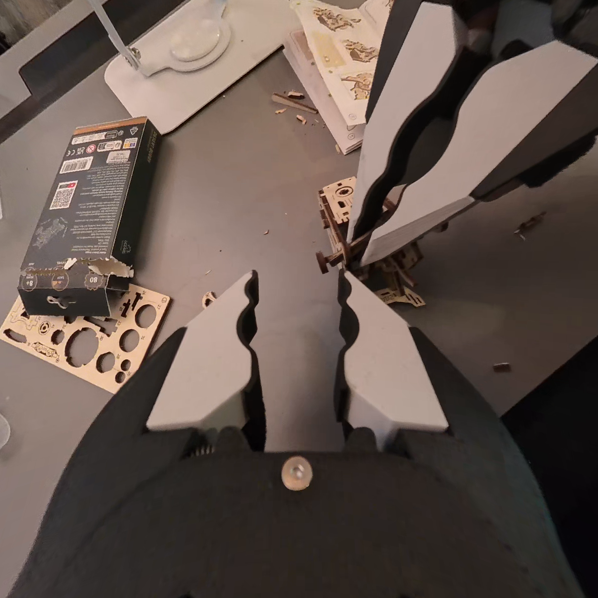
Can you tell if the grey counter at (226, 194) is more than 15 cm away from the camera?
Yes.
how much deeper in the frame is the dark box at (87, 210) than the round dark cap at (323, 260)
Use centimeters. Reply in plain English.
Looks like 8.4 cm.
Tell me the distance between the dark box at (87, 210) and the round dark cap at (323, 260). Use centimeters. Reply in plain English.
Roughly 23.4 cm in a straight line.
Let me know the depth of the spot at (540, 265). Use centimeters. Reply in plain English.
I'd say 17.8 cm.
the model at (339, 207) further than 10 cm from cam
Yes.
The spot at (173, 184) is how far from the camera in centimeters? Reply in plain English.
I'd say 25.9 cm.
